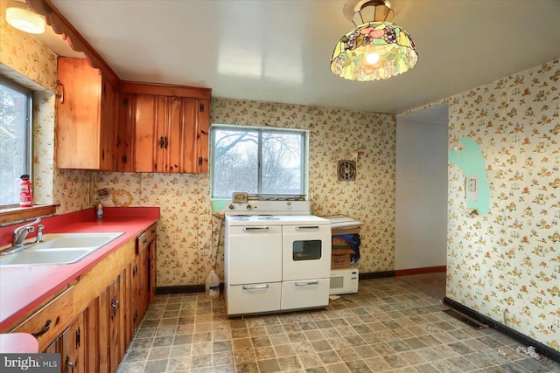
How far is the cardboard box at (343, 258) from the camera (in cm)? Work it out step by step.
Opposite edges: (342, 246), (342, 268)
True span ≈ 26.6 cm
Span in the image = 268 − 246 = 22 px
Focal length ≈ 260 px
Distance from the camera = focal length × true span ÷ span in the image = 260 × 26.6 ÷ 22 = 314.4 cm
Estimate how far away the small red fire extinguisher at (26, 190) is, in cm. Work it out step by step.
Opposite edges: (25, 174), (26, 207)
True span ≈ 22.9 cm
Span in the image = √((26 − 25)² + (207 − 174)²) = 33 px
Distance from the camera = focal length × true span ÷ span in the image = 260 × 22.9 ÷ 33 = 180.4 cm
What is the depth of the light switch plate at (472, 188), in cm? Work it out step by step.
Opposite edges: (471, 175), (471, 199)
True span ≈ 24.0 cm
Span in the image = 199 − 175 = 24 px
Distance from the camera = focal length × true span ÷ span in the image = 260 × 24.0 ÷ 24 = 260.0 cm
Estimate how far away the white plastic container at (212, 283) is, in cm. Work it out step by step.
Opposite edges: (213, 269), (213, 297)
True span ≈ 32.0 cm
Span in the image = 297 − 269 = 28 px
Distance from the camera = focal length × true span ÷ span in the image = 260 × 32.0 ÷ 28 = 297.1 cm
